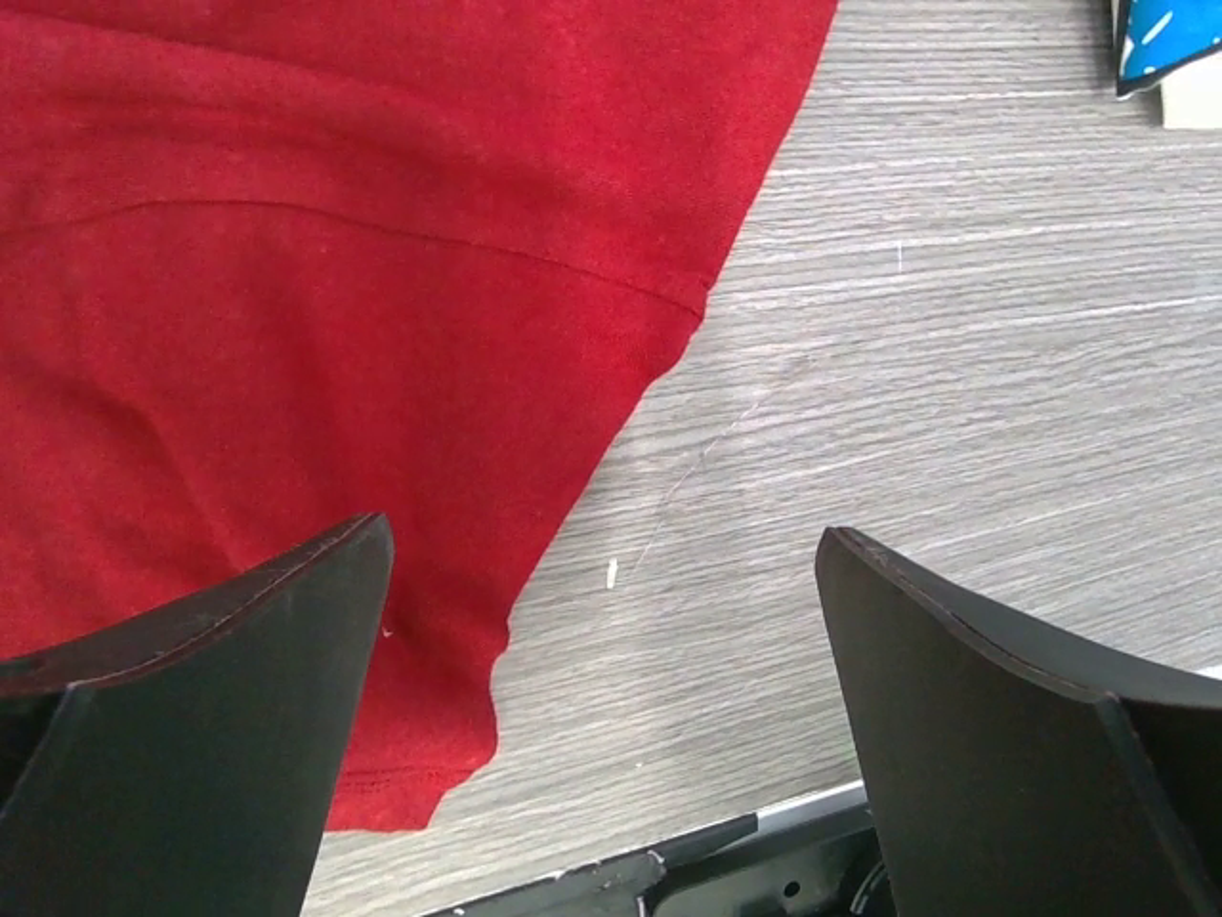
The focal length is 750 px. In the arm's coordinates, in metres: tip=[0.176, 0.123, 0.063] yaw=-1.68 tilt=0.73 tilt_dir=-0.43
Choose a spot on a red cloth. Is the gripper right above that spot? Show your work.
Red cloth: at (340, 256)
Going straight down, the gripper lands at: (548, 487)
Offset right in the image ≈ -0.049 m
Offset up in the image ≈ 0.058 m
Image right, in the arm's axes = (cos(yaw), sin(yaw)) = (cos(-1.68), sin(-1.68)) = (-0.109, -0.994)
Image up, in the arm's axes = (-sin(yaw), cos(yaw)) = (0.994, -0.109)
Move = offset right × image right + offset up × image up = -0.049 × (-0.109, -0.994) + 0.058 × (0.994, -0.109) = (0.063, 0.042) m
Target = tip + move = (0.176, 0.123) + (0.063, 0.042) = (0.239, 0.165) m
Distance to move = √(0.063² + 0.042²) = 0.076 m
Lined up (within 0.02 m)? 0.076 ≥ 0.02, so no
